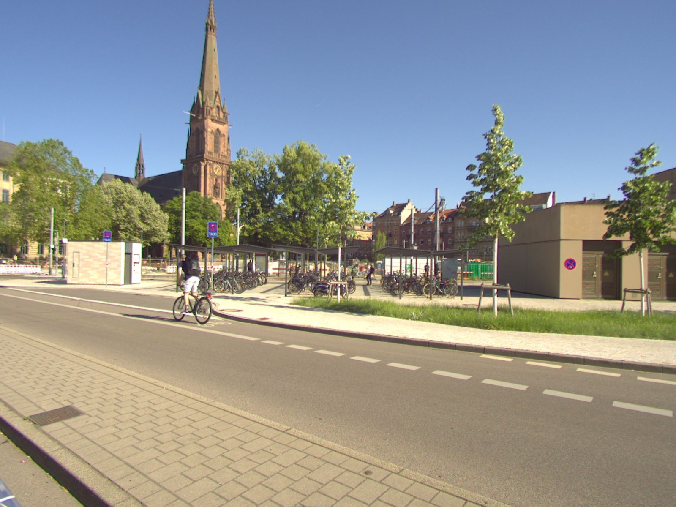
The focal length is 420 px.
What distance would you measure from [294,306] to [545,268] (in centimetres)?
1430

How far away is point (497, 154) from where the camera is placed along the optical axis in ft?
40.1

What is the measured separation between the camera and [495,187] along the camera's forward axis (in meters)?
12.6

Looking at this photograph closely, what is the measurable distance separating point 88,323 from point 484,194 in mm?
11152

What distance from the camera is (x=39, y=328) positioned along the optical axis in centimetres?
891

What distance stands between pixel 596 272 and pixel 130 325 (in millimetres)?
21225

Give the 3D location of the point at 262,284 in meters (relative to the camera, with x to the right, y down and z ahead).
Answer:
(-5.17, 2.08, 28.23)

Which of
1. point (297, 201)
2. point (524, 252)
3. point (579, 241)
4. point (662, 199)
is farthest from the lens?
point (297, 201)

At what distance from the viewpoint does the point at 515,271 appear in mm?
27101

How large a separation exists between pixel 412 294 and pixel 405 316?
39.5ft

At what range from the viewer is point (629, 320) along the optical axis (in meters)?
13.5

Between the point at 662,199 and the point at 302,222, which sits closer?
the point at 662,199

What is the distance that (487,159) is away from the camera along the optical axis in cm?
1232

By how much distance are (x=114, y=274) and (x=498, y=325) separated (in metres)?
24.1

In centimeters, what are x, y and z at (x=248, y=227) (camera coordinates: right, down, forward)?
(-1383, -389, 6376)

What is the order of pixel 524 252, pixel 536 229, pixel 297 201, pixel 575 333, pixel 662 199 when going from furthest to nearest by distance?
pixel 297 201 > pixel 524 252 > pixel 536 229 > pixel 662 199 > pixel 575 333

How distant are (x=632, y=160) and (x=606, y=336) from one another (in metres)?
7.59

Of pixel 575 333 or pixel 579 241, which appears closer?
pixel 575 333

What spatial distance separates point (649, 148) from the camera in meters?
14.7

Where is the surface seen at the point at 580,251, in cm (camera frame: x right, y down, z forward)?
(1172, -12, 2147)

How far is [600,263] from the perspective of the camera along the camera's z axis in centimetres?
2176

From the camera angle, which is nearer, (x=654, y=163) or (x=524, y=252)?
(x=654, y=163)

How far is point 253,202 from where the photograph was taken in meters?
64.8
